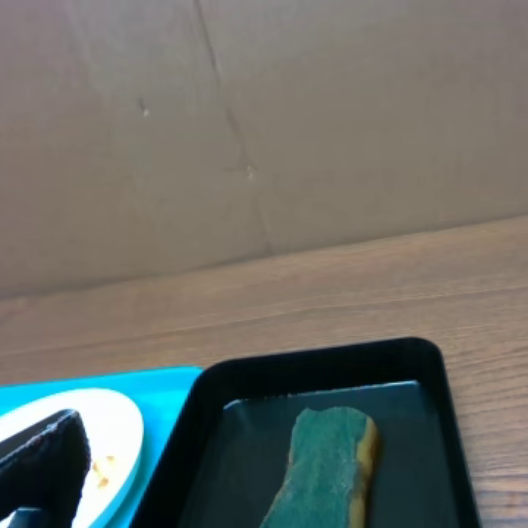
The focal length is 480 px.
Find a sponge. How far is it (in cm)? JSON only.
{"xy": [335, 434], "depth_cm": 30.0}
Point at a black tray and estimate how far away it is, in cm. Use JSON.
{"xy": [214, 486], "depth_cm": 31.6}
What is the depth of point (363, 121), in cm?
55.9
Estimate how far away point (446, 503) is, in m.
0.268
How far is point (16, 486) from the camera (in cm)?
7.3
